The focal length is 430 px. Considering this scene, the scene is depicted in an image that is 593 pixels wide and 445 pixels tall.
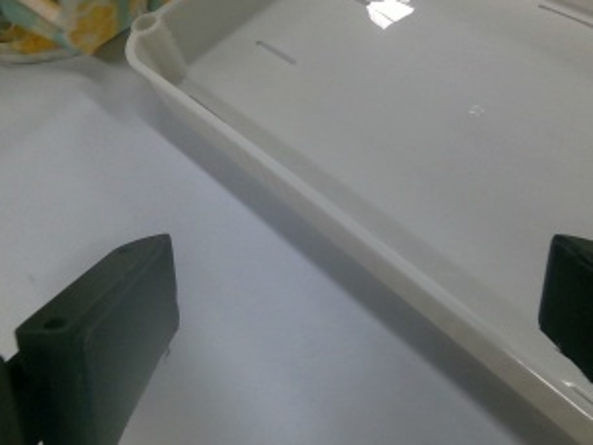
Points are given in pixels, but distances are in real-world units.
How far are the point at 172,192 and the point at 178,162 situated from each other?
18 millimetres

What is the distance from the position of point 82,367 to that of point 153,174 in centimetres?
18.0

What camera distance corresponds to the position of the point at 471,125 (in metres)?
0.205

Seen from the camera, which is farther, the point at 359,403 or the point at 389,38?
the point at 389,38

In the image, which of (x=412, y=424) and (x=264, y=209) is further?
(x=264, y=209)

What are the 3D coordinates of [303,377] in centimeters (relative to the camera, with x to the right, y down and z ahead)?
(0.3, 6.1, 16.6)

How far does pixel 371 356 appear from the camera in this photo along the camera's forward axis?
16.4cm

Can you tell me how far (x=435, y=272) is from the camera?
176mm

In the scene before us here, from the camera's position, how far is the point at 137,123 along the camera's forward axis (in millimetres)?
247

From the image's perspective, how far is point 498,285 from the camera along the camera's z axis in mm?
168

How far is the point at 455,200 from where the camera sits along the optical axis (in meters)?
0.189

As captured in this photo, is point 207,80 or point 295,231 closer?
point 295,231

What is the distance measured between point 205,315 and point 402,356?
85mm

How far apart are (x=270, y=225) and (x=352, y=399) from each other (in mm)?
84

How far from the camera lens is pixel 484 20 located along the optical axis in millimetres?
235

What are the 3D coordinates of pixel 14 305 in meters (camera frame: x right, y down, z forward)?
(-0.134, 0.040, 0.208)

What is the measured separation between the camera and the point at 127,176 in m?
0.230

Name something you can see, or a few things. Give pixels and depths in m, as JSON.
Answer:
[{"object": "bag", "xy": [53, 26], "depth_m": 0.261}]
